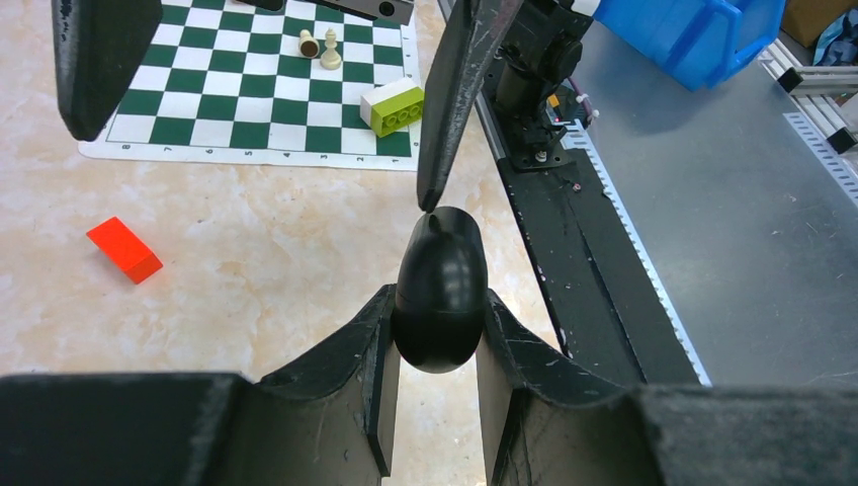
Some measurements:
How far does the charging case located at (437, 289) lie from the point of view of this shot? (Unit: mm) 106
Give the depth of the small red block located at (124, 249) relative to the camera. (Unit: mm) 343
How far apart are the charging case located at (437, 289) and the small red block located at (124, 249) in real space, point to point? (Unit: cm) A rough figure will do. 34
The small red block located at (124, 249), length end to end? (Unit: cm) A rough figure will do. 6
